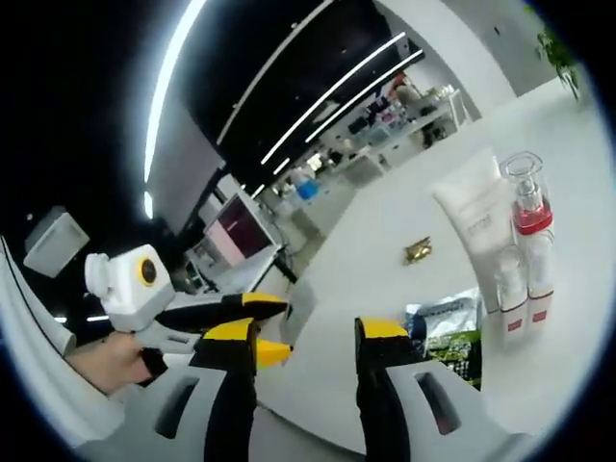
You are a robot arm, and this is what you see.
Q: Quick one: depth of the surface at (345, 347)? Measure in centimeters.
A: I'd estimate 30 cm.
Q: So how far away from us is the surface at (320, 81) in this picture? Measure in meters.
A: That's 3.34 m.
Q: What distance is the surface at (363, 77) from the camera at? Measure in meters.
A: Looks like 3.42 m.
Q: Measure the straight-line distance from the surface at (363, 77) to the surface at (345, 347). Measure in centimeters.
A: About 491 cm, straight-line.
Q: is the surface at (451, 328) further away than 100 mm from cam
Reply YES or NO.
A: YES
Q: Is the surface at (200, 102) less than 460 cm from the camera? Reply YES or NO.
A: YES
